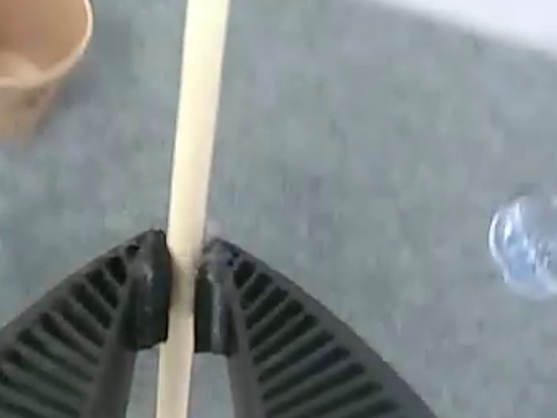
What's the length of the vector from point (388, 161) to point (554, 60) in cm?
~18.9 centimetres

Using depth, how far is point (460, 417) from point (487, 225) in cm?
~12.5 centimetres

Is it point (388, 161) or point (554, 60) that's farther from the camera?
point (554, 60)

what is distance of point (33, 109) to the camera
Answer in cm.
~35.5 centimetres

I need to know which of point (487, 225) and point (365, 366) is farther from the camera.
point (487, 225)

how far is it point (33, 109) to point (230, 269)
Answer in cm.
~26.3 centimetres

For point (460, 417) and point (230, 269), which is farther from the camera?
point (460, 417)

